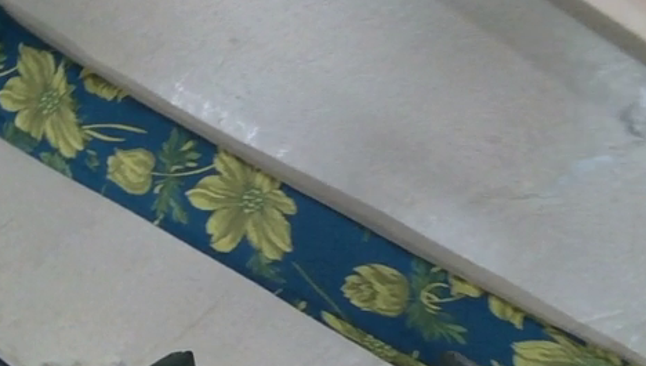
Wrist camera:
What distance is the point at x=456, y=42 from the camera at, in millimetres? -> 198 millimetres or so.
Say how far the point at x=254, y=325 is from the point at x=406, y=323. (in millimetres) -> Approximately 68 millimetres.
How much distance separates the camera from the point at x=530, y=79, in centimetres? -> Somewhere near 19.4 centimetres.
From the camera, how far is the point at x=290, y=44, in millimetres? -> It's about 215 millimetres away.
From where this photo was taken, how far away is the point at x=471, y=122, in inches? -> It's 8.0 inches away.
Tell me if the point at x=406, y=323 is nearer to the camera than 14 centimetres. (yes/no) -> no
